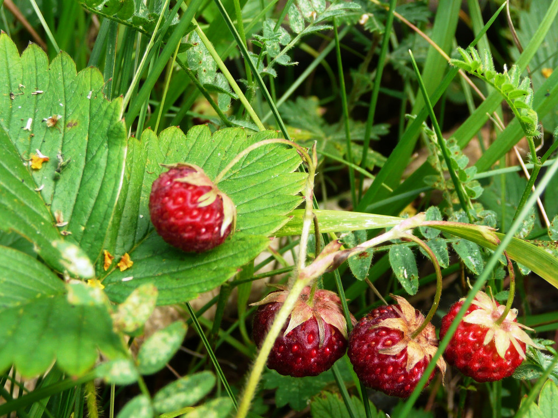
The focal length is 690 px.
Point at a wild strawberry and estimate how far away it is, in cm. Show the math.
Location: (303, 332)
Edges: (252, 328), (346, 336)
Size in pixels = √((346 - 252)² + (336 - 328)²) = 94 px
Actual size ≈ 1.4 cm
Distance = focal length · actual size / size in pixels = 690 · 1.4 / 94 = 10.3 cm
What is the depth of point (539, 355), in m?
0.104
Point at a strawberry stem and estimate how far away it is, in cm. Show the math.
Location: (437, 286)
Edges: (424, 241), (427, 326)
Size in pixels = √((427 - 424)² + (326 - 241)²) = 85 px
Actual size ≈ 1.2 cm
Distance = focal length · actual size / size in pixels = 690 · 1.2 / 85 = 9.7 cm
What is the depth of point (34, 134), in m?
0.093
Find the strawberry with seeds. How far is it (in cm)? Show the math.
Location: (392, 348)
Edges: (382, 391), (406, 300)
Size in pixels = √((406 - 382)² + (391 - 300)²) = 94 px
Actual size ≈ 1.3 cm
Distance = focal length · actual size / size in pixels = 690 · 1.3 / 94 = 9.5 cm
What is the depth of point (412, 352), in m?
0.098
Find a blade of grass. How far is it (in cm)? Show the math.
Location: (412, 135)
Edges: (360, 211), (502, 5)
Size in pixels = √((502 - 360)² + (211 - 5)²) = 250 px
Actual size ≈ 4.6 cm
Distance = focal length · actual size / size in pixels = 690 · 4.6 / 250 = 12.7 cm
